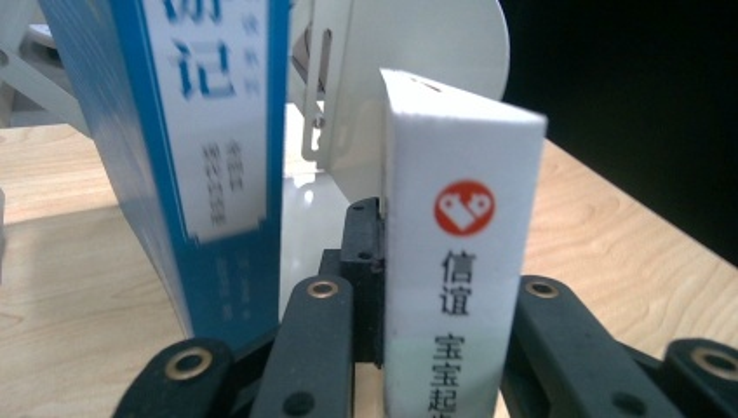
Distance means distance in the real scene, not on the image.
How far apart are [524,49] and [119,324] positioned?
131.3 centimetres

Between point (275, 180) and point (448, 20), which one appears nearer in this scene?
point (275, 180)

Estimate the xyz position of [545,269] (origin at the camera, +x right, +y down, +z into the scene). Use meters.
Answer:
(0.132, 0.045, 0.283)

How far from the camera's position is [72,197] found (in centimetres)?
24.8

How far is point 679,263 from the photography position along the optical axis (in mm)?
320

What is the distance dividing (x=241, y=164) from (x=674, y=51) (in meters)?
1.015

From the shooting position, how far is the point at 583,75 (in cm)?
99.2

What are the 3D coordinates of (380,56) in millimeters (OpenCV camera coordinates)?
(6, -90, 224)

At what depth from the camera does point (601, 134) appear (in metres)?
0.946

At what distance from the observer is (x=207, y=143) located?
7.6 cm

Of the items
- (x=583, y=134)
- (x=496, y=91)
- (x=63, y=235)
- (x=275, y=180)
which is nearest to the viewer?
(x=275, y=180)

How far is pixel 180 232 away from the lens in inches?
3.43

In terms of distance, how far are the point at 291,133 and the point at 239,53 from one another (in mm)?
292

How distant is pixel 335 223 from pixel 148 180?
0.192 meters

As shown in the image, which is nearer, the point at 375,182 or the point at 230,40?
the point at 230,40

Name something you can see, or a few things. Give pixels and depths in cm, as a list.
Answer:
- blue book (206, 148): 7.7 cm

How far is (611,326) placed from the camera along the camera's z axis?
25.4cm

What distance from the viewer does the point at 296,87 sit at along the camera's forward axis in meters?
0.269
